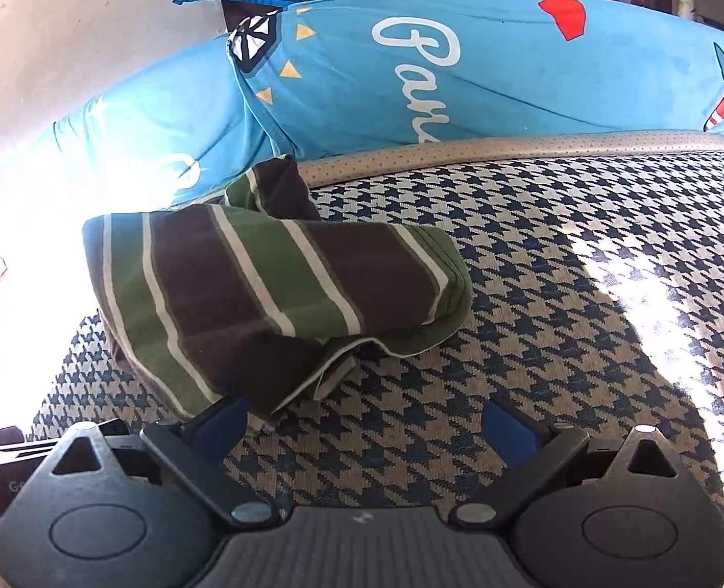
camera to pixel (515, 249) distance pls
roughly 255 mm
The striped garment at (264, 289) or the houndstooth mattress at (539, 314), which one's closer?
the striped garment
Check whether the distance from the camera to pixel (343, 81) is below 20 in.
yes
